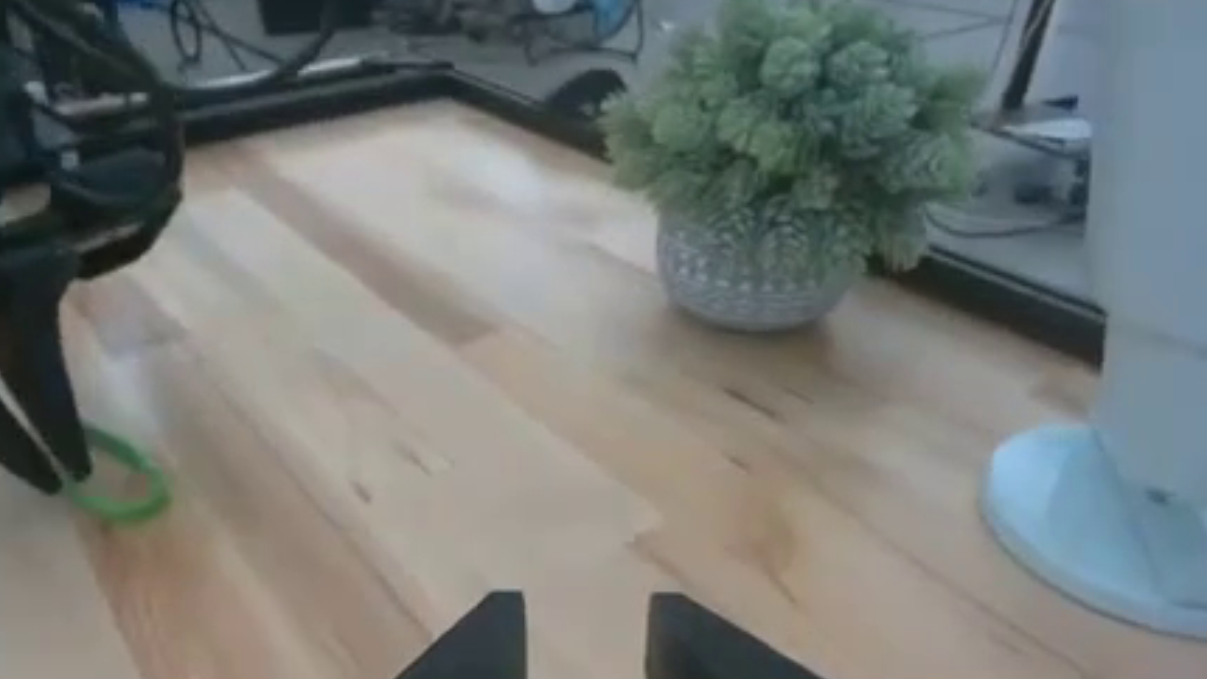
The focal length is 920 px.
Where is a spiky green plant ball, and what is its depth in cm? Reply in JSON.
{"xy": [795, 127], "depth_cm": 34.4}
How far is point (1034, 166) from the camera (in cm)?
291.0
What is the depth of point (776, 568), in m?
0.301
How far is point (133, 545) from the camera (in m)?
0.315
